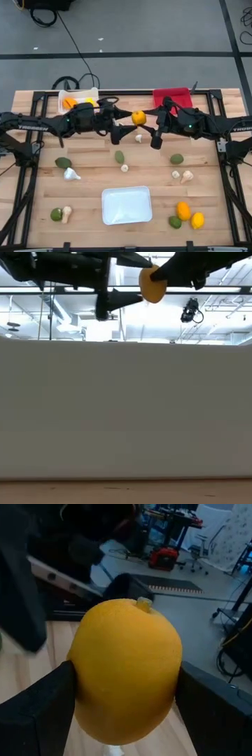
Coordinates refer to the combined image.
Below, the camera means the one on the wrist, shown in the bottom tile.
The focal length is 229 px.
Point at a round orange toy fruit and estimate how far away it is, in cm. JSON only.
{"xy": [124, 668], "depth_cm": 8.6}
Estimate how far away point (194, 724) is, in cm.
8.5
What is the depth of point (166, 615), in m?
2.840
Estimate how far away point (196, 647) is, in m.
2.360
